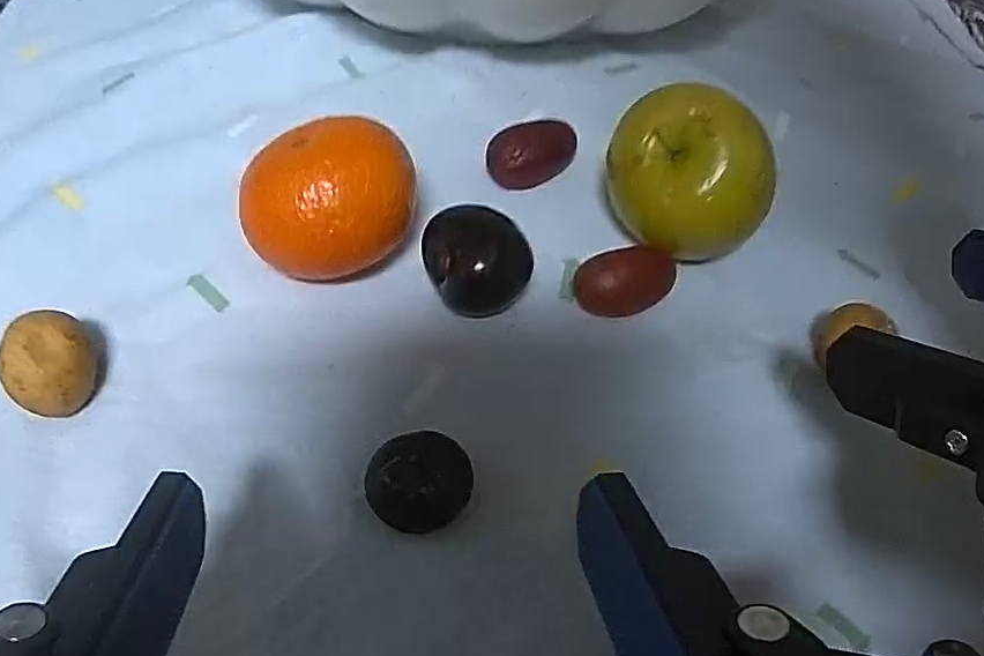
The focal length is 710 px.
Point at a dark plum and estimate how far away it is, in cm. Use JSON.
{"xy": [477, 262], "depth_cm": 16.9}
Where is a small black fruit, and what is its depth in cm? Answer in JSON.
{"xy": [419, 482], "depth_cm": 14.0}
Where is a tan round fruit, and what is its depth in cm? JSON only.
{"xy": [50, 363], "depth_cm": 15.3}
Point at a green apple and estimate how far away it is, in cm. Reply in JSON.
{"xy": [691, 187], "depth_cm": 16.6}
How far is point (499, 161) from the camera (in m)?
0.206
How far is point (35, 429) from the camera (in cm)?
15.8
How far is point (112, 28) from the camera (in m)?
0.283
